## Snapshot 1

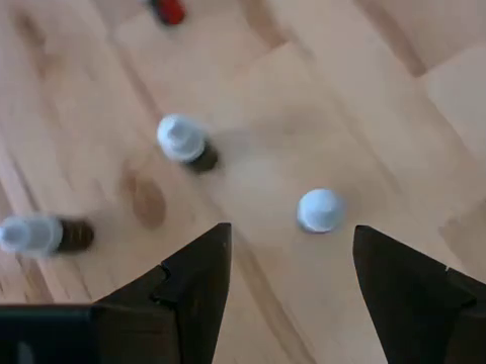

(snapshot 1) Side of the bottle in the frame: left.
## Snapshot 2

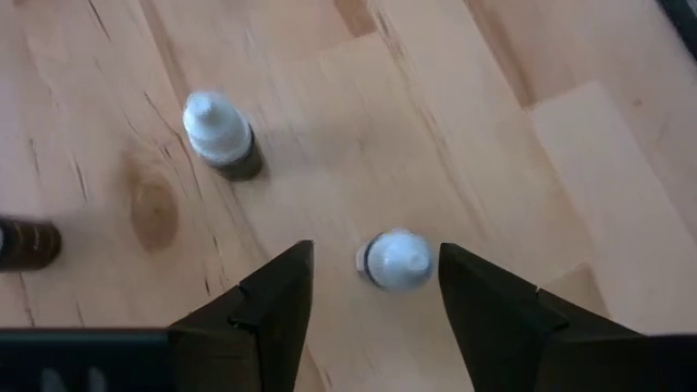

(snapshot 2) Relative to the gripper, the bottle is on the left.
